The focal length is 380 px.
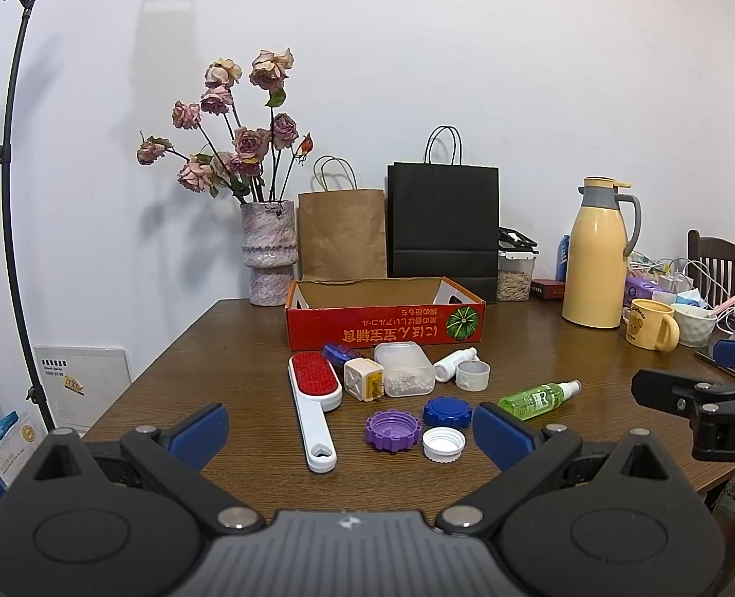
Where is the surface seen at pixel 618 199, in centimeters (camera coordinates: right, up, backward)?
(53.6, 21.4, -67.1)

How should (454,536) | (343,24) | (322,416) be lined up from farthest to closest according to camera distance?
(343,24), (322,416), (454,536)

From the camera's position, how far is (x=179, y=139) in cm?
87.3

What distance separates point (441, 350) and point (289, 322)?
253mm

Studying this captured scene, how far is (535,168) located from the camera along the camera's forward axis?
3.166 ft

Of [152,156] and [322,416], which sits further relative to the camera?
[152,156]

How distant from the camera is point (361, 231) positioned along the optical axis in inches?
35.59

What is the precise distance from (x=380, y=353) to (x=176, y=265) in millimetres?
725

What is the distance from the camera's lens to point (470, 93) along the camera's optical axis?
903mm

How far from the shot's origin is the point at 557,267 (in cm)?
102.9

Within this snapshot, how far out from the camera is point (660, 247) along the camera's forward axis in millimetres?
1058

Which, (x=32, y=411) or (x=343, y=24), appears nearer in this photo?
(x=343, y=24)

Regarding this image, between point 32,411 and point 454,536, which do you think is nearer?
point 454,536

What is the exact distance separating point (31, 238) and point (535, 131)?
5.254 feet

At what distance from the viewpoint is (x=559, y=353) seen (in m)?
0.595

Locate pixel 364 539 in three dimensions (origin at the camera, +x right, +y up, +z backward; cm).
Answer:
(0.0, -3.8, -5.3)

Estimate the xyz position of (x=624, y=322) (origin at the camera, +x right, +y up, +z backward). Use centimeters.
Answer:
(60.3, -5.1, -75.2)

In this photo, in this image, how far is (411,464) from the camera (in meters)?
0.339

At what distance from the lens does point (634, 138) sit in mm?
956

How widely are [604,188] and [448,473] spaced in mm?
674

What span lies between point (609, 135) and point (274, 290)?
1103mm

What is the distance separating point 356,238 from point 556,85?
2.510ft

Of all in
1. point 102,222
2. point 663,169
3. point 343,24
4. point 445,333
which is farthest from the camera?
point 663,169
